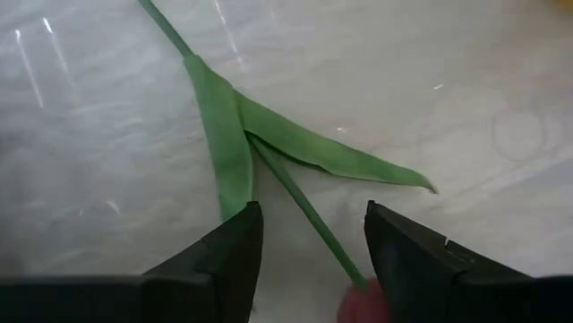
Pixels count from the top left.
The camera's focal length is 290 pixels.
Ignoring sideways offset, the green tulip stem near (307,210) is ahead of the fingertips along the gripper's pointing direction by 1.6 cm.
